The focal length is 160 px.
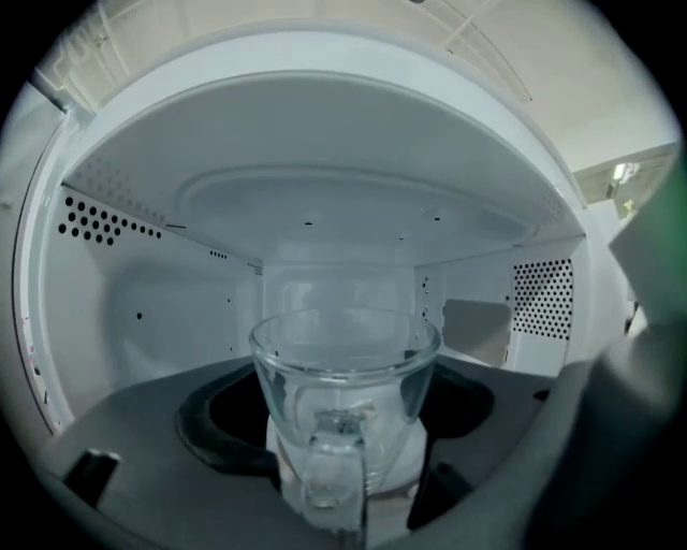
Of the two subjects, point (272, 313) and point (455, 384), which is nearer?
point (455, 384)

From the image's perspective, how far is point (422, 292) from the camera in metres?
0.280

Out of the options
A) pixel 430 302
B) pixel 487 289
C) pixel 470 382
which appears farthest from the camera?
pixel 430 302

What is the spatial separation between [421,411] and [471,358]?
141 millimetres

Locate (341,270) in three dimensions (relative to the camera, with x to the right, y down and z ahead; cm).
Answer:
(-0.1, -0.8, 27.8)

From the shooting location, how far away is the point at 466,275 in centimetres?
18.4

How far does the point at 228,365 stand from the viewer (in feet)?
0.237

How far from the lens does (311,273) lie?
0.893 ft

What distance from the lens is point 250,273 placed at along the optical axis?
0.224 m

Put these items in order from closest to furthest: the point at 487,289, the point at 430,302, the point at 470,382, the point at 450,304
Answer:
the point at 470,382, the point at 487,289, the point at 450,304, the point at 430,302

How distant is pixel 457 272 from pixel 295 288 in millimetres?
253

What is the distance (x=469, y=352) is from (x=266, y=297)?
1.030 ft

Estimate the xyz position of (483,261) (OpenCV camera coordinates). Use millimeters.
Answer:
(166, -16, 155)

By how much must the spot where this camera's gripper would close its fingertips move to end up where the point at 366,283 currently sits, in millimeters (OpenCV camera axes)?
(34, -39, 174)

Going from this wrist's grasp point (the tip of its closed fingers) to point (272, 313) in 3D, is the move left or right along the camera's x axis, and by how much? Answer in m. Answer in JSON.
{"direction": "left", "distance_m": 0.129}

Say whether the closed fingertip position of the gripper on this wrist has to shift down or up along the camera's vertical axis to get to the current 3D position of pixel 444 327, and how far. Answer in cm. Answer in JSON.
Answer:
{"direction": "down", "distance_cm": 2.7}

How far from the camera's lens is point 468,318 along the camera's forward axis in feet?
0.571

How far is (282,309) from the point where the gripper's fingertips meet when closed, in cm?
19.1

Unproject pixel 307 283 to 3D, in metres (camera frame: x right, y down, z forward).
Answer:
(-0.060, 0.014, 0.272)

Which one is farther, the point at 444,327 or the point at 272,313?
the point at 272,313

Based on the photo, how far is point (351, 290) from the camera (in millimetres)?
280

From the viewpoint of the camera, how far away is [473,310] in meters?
0.166

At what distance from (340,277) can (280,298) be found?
0.359 feet

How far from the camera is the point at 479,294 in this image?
16.0 centimetres

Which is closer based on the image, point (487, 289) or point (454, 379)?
point (454, 379)

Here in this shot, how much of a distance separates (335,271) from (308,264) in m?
0.047

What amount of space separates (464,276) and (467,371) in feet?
0.555
